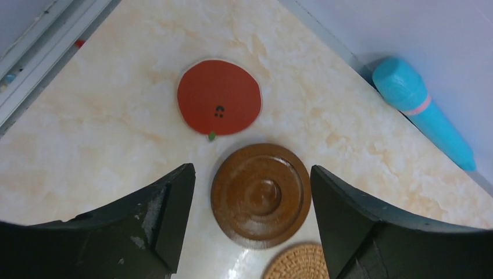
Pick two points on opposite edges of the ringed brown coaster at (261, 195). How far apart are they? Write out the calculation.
Physical size: about 11.1 cm
Opposite edges: (261, 143), (261, 248)
Size in the image = 248 - 143 = 105 px
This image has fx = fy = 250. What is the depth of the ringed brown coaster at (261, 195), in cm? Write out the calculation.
Distance from the camera = focal length * physical size / size in the image = 250 * 11.1 / 105 = 26.4 cm
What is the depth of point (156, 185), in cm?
10.6
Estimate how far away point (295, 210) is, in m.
0.272
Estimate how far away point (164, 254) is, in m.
0.100
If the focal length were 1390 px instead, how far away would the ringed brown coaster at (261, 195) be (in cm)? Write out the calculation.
Distance from the camera = focal length * physical size / size in the image = 1390 * 11.1 / 105 = 146.9 cm
